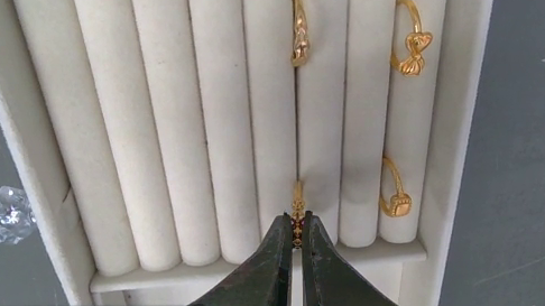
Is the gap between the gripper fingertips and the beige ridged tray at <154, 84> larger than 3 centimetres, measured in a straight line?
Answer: Yes
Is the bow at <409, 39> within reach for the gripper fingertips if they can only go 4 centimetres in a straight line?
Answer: No
